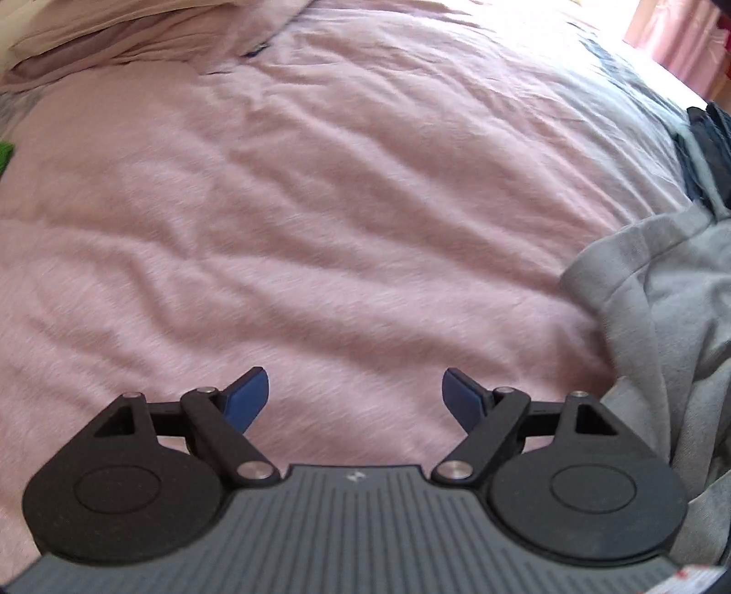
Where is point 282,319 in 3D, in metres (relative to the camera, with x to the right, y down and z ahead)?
(-0.046, 0.019, 0.198)

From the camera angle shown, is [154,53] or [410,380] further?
[154,53]

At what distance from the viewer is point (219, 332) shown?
194 mm

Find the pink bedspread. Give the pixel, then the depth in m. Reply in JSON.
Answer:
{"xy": [320, 206], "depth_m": 0.242}

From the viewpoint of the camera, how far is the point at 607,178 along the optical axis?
0.910 ft

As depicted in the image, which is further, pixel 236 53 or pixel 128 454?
pixel 236 53

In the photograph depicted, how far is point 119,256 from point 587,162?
1.482 feet

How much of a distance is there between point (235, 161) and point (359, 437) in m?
0.24

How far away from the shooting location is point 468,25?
45.0 cm

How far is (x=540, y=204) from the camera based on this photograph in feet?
0.82

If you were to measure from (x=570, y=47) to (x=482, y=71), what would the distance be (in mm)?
370

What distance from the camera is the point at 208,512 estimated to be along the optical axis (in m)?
0.04

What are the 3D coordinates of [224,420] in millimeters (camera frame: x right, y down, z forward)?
(-35, 34, 79)

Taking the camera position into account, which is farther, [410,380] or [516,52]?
[516,52]

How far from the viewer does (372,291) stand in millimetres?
211

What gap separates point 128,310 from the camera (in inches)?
7.80

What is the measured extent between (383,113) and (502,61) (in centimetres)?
26.7

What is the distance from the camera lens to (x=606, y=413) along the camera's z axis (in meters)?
0.07
